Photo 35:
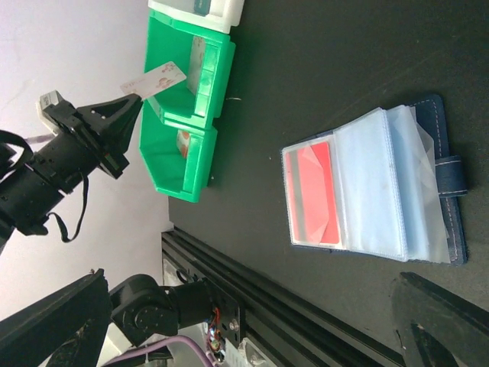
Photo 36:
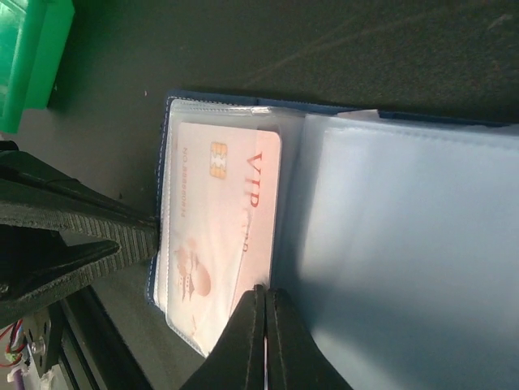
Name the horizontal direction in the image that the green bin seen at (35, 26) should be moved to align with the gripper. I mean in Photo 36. right
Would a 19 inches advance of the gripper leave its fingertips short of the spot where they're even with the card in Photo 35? no
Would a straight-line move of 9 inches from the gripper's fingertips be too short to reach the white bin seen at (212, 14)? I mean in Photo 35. yes
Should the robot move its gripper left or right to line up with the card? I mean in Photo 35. left
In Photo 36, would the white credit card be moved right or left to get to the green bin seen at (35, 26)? left
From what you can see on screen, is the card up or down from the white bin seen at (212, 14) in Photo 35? down
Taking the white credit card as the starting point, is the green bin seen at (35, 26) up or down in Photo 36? up
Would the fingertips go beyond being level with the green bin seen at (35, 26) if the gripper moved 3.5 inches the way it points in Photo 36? no
